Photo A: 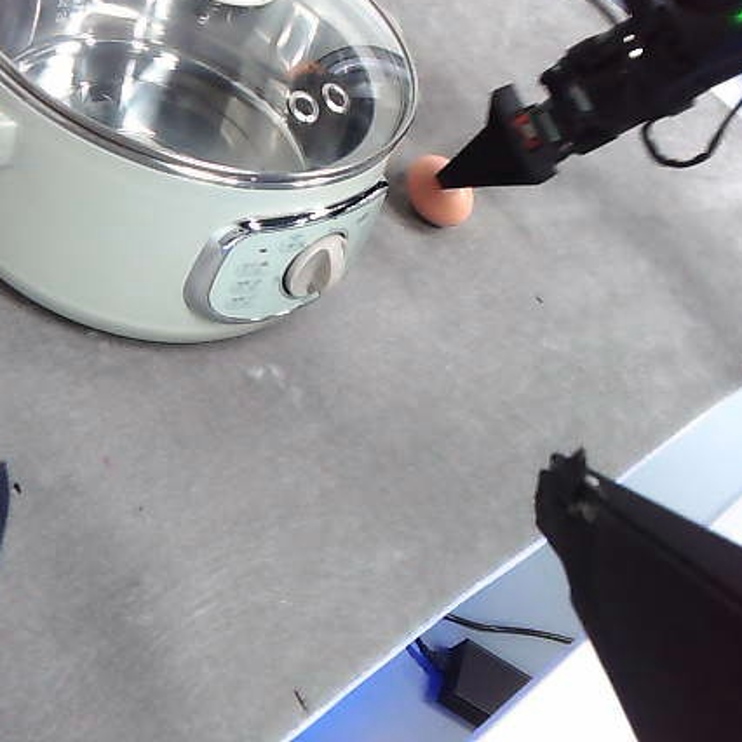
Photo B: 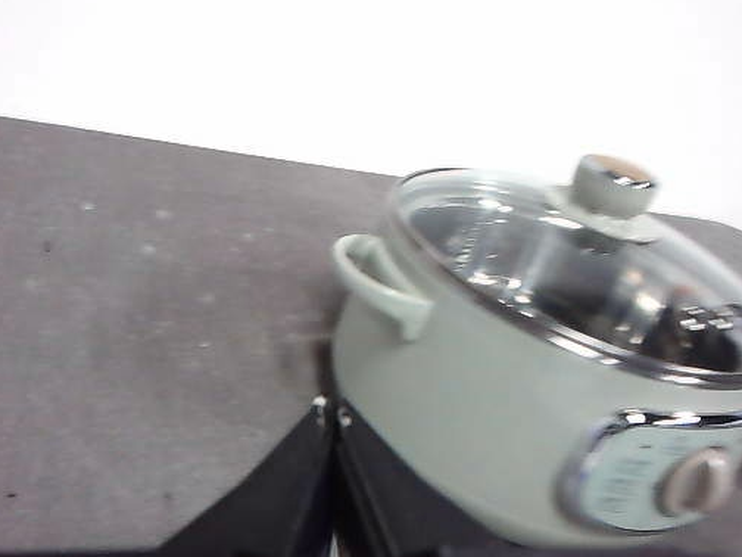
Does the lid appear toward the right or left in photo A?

Left

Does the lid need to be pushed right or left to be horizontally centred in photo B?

Left

